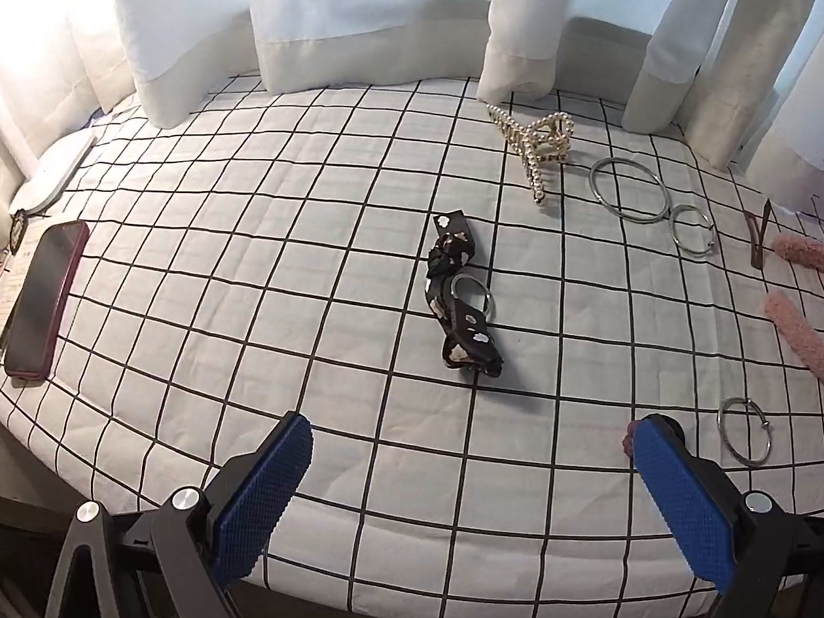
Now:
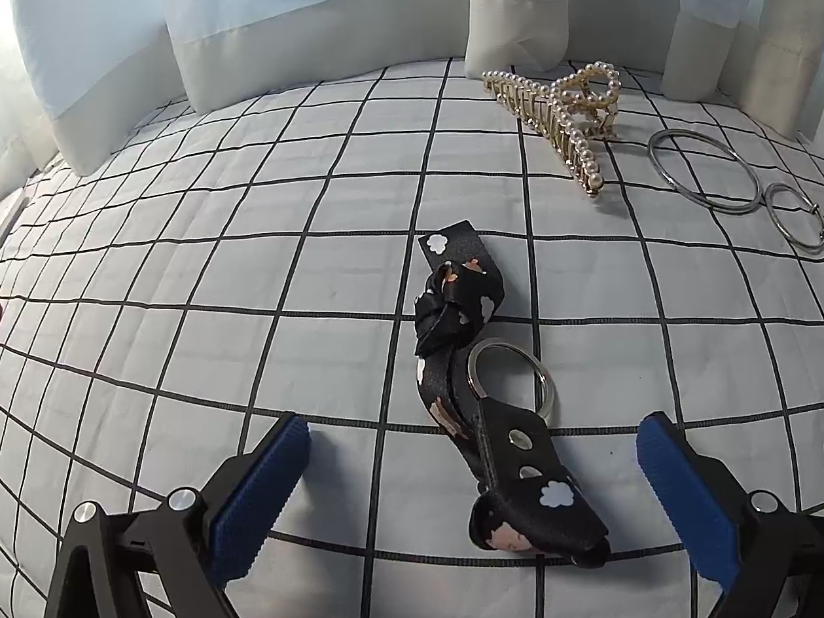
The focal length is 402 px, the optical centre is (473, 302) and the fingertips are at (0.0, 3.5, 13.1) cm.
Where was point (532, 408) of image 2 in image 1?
[481, 310]
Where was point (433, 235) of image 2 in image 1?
[441, 216]
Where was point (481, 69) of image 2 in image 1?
[487, 100]
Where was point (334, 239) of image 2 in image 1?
[382, 210]
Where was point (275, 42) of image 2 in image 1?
[340, 54]
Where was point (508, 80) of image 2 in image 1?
[501, 116]
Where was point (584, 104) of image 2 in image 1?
[548, 140]
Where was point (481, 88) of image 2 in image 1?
[485, 112]
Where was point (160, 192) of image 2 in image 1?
[249, 156]
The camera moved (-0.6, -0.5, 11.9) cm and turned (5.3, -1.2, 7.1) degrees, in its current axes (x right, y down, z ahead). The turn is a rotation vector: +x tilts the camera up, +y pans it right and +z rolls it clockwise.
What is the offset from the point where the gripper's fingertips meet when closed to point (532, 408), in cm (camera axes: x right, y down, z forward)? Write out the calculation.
In image 1: (481, 310)
Lens distortion: small
With the camera's turn undone = (481, 310) rotated by (-5.3, 1.2, -7.1) degrees = (493, 346)
Shift in y = 346 − 408 = -62 px
Pixels from centre = 346 − 302 = 44 px
Depth = (focal length × move down − pixels from centre × move ahead) ÷ shift = (402 × (-0.5) − 44 × 11.9) ÷ (-62) = (-201 − 523.6) ÷ (-62) = -724.6 ÷ (-62) = 11.7 cm
Right of the camera = (x − centre x) × depth ÷ focal length = (532 − 473) × 11.7 ÷ 402 = 1.7 cm
Down from the camera = (y − centre y) × depth ÷ focal length = (408 − 302) × 11.7 ÷ 402 = 3.1 cm
Offset = (right, down, depth) − fingertips = (1.7, 3.1, 11.7) − (0.0, 3.5, 13.1) = (1.7, -0.4, -1.4) cm
Between the fingers? yes
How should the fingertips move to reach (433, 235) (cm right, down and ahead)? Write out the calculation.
In image 1: (441, 216)
Lens distortion: small
With the camera's turn undone = (441, 216) rotated by (-5.3, 1.2, -7.1) degrees = (442, 258)
Shift in y = 258 − 235 = 23 px
Pixels from centre = 258 − 302 = -44 px
Depth = (focal length × move down − pixels from centre × move ahead) ÷ shift = (402 × (-0.5) − (-44) × 11.9) ÷ 23 = (-201 − (-523.6)) ÷ 23 = 322.6 ÷ 23 = 14.0 cm
Right of the camera = (x − centre x) × depth ÷ focal length = (433 − 473) × 14.0 ÷ 402 = -1.4 cm
Down from the camera = (y − centre y) × depth ÷ focal length = (235 − 302) × 14.0 ÷ 402 = -2.3 cm
Offset = (right, down, depth) − fingertips = (-1.4, -2.3, 14.0) − (0.0, 3.5, 13.1) = (-1.4, -5.8, 0.9) cm
Between the fingers? no
